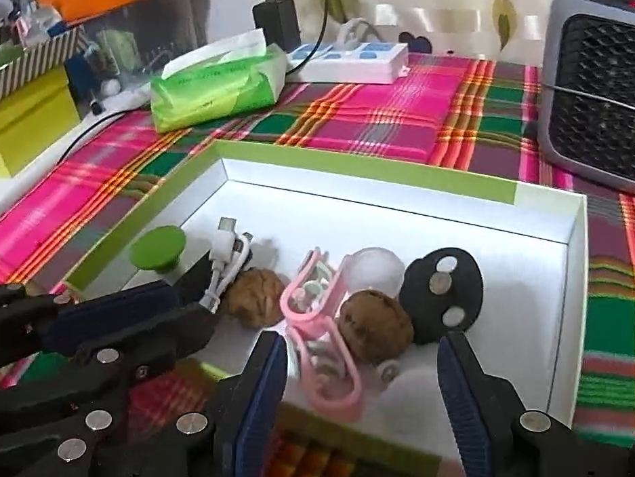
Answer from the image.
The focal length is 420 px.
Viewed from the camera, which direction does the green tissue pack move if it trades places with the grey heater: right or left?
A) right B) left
A) right
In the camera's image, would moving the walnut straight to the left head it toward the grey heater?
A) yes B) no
B) no
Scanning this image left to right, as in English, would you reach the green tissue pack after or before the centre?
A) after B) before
B) before
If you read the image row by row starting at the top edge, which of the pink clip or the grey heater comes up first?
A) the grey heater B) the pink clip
A) the grey heater
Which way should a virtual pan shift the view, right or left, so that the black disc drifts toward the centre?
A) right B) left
A) right
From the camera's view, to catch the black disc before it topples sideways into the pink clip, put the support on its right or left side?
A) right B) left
B) left
